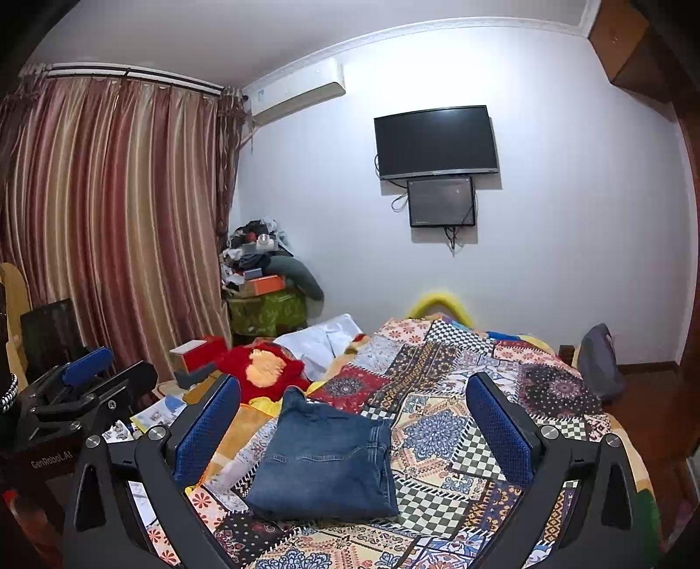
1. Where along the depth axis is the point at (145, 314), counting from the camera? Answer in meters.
1.376 m
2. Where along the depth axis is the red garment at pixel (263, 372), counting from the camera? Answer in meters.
0.784 m
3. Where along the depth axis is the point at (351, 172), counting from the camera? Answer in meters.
1.759 m
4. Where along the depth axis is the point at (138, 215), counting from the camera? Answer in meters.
1.330 m
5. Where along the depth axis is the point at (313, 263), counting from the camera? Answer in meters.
2.069 m
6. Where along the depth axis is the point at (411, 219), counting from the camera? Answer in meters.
1.583 m
